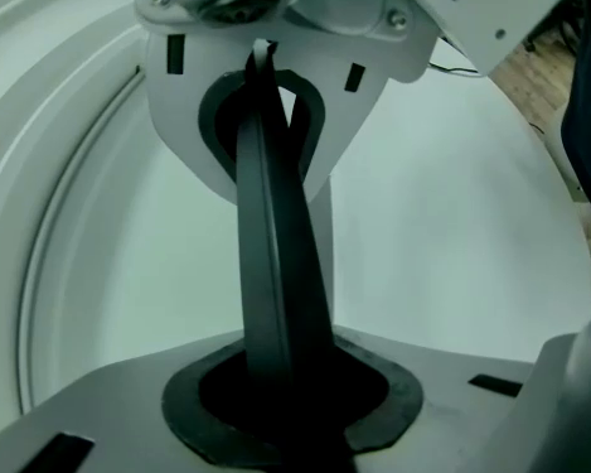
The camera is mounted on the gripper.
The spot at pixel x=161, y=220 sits 58.3 centimetres from the camera.
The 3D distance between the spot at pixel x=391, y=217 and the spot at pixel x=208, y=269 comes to 60.0 centimetres.
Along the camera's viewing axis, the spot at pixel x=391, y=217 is 44.7 centimetres out.
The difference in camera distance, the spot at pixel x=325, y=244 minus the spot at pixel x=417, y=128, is 17.9 centimetres.
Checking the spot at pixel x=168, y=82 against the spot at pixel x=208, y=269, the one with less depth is the spot at pixel x=168, y=82.
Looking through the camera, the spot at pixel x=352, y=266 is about 53.1 centimetres away.
